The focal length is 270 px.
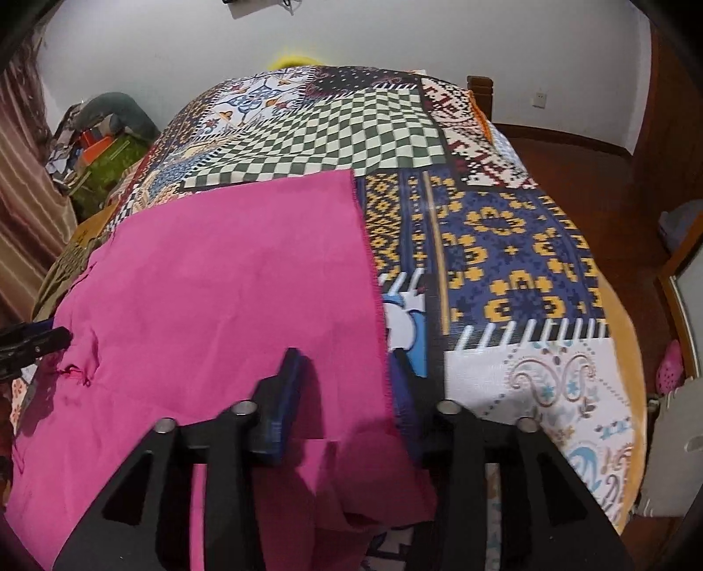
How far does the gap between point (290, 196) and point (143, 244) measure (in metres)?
0.129

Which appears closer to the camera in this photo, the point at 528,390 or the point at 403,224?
the point at 528,390

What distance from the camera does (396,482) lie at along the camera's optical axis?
0.281ft

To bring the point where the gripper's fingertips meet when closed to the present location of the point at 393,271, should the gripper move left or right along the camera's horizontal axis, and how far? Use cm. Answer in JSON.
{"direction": "right", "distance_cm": 2.6}

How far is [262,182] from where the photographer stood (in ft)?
0.722

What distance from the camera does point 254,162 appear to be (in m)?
0.250

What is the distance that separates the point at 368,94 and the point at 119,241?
0.338 m

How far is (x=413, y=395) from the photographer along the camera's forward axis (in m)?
0.084

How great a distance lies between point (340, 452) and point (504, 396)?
0.233 ft

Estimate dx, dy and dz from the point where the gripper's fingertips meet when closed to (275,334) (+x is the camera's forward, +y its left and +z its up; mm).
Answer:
(0, 34, 15)

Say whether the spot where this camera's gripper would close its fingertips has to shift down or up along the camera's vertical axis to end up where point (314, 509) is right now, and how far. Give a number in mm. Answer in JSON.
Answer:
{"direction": "down", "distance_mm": 47}

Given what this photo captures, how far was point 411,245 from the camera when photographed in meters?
0.152

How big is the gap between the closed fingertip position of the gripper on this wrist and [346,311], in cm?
2.7

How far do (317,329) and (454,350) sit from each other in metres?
0.064

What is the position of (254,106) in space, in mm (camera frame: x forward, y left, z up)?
(383, 158, 329)

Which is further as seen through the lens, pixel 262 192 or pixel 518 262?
pixel 262 192

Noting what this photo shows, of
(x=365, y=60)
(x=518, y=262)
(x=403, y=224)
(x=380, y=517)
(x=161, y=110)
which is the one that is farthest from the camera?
(x=161, y=110)

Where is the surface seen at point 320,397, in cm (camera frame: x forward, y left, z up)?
(10.8, 1.0, -4.5)

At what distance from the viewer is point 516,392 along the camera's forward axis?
0.092 m

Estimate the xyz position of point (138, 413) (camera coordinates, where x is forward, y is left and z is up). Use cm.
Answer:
(10.2, 10.9, -6.5)

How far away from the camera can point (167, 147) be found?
39.5 cm

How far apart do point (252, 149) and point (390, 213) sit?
227mm

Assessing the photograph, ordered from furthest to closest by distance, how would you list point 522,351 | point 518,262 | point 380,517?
point 518,262 > point 522,351 > point 380,517

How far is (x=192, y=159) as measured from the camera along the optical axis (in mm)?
283

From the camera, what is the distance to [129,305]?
141mm

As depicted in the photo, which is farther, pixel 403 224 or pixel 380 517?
pixel 403 224

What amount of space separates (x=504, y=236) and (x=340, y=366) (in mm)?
117
